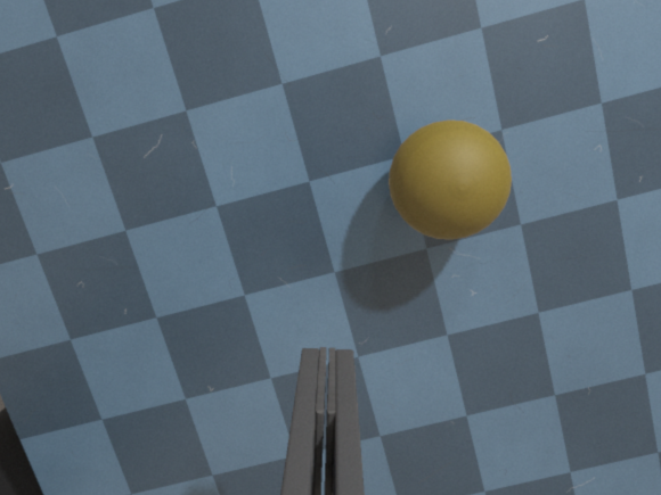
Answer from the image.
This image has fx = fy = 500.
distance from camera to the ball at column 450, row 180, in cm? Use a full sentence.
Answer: The ball at column 450, row 180 appears at a camera distance of 15.8 centimetres.
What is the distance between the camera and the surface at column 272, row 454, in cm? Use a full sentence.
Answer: The z-distance from the camera to the surface at column 272, row 454 is 23.0 centimetres.
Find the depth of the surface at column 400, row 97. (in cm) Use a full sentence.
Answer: The surface at column 400, row 97 is at a depth of 19.3 centimetres.
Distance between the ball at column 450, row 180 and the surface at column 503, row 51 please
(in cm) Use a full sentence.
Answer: The ball at column 450, row 180 and the surface at column 503, row 51 are 6.8 centimetres apart.
